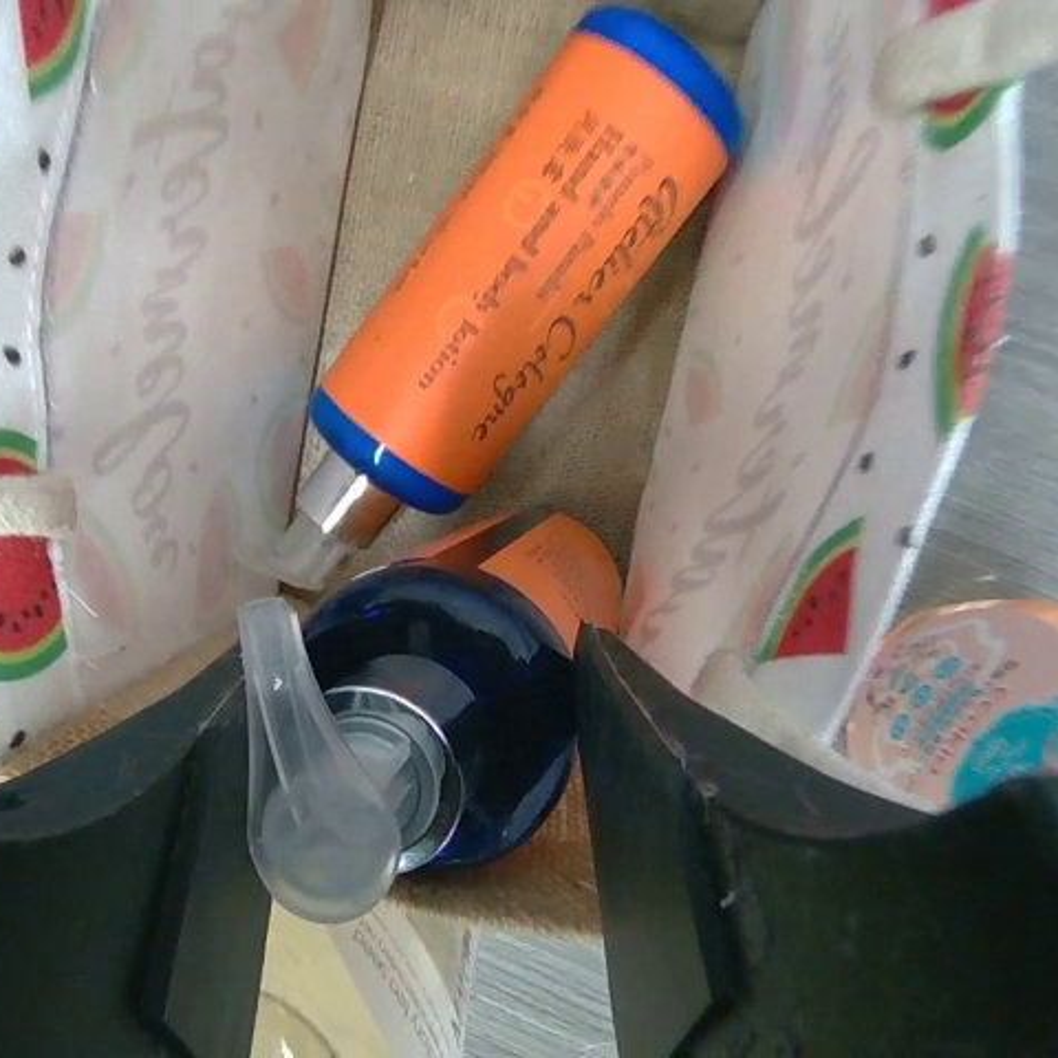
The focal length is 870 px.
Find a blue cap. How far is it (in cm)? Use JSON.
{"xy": [717, 109], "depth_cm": 22.0}
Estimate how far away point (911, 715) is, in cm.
23.4
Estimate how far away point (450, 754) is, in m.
0.121
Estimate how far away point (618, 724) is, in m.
0.103
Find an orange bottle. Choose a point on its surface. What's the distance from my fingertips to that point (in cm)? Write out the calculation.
Where the fingertips would meet: at (436, 642), depth ≈ 14.9 cm
Orange bottle: at (624, 133), depth ≈ 21.3 cm
Forward = object depth - fingertip depth = 21.3 - 14.9 = 6.4 cm
Right of the fingertips ≈ 4.6 cm
Down from the fingertips ≈ -11.8 cm
Distance = √(forward² + right² + down²) = √(6.4² + 4.6² + (-11.8)²) = 14.2 cm
